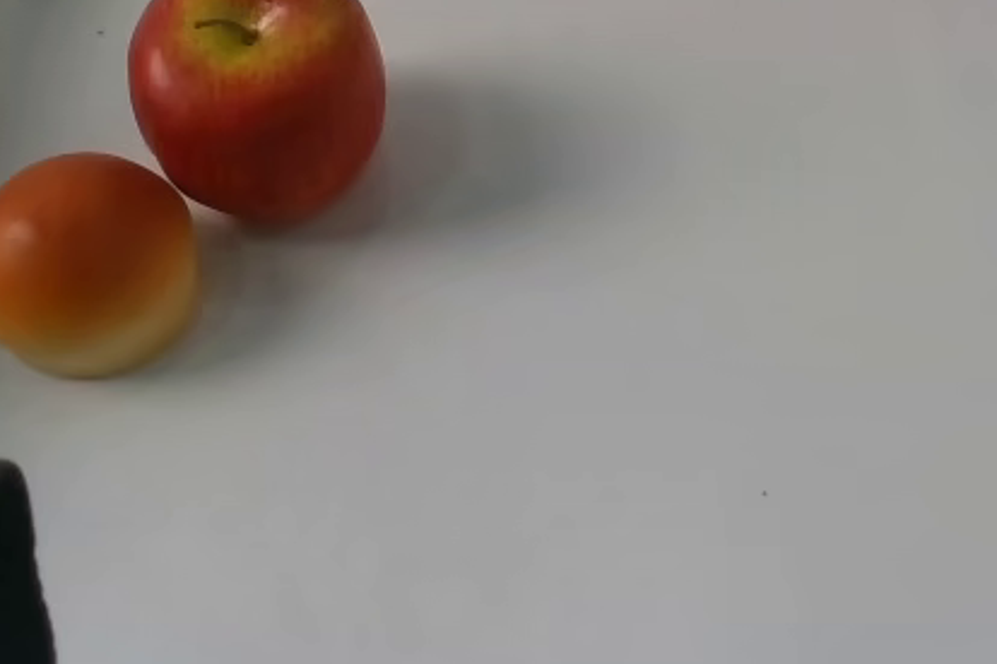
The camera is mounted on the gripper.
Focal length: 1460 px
If this image were mirrored top-to-bottom, would the round fruit @ [83, 263] then be to the right or left of the apple?
a: left
b: right
Answer:
a: left
Which half of the photo should I crop off to keep the round fruit @ [83, 263], right or left?
a: left
b: right
Answer:
b: right
